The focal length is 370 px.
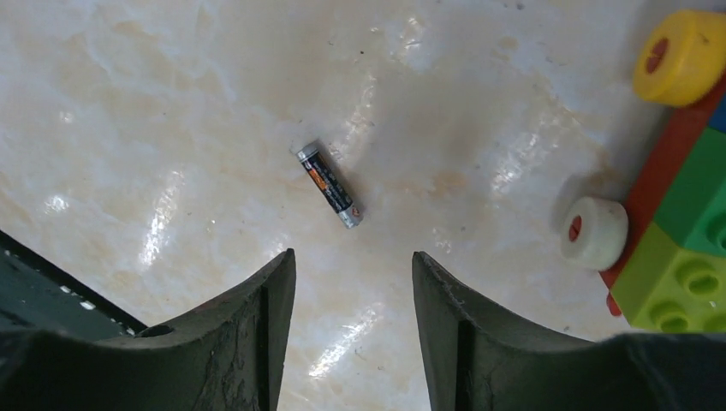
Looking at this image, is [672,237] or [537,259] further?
[537,259]

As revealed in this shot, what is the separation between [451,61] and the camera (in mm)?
142

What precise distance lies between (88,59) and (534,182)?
0.703 feet

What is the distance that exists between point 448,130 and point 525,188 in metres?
0.041

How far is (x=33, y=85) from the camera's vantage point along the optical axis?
0.623 feet

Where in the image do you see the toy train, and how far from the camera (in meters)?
[675,249], 0.108 meters

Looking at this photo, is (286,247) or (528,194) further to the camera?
(286,247)

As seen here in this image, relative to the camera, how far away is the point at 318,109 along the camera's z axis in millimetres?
162

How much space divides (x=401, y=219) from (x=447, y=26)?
8.4 centimetres

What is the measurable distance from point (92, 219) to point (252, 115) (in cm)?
13.4

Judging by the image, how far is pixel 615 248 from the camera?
0.131 meters

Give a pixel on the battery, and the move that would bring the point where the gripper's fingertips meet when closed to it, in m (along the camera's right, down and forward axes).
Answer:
(330, 196), offset (-0.011, -0.026, 0.021)

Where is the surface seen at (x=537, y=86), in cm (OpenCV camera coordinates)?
(6.6, -4.6, 13.9)

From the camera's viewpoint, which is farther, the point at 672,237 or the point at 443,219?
the point at 443,219

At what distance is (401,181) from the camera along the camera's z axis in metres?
0.167

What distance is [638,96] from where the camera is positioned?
0.123 metres

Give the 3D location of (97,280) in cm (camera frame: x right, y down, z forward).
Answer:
(-17.9, 4.9, 24.6)

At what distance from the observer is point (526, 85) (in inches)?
5.50

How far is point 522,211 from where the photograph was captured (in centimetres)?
16.1
